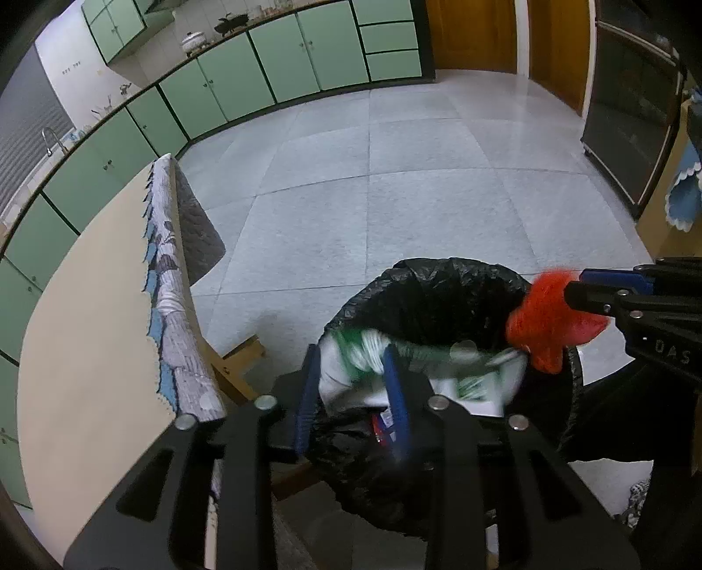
what is distance between pixel (313, 361) and pixel (310, 103)
a: 53.6in
b: 129.3in
c: 200.8in
d: 83.2in

d

How far away does pixel (310, 103) sit from the point where this was shot?
a: 65.3in
b: 37.4in
c: 114.0in

a

Measured from the camera, is pixel (500, 131) farther than pixel (176, 246)?
a: No
b: Yes

b

How much distance separates the camera from pixel (313, 361)?
a: 0.6in
b: 1.2in
c: 2.2in
d: 4.2in

d

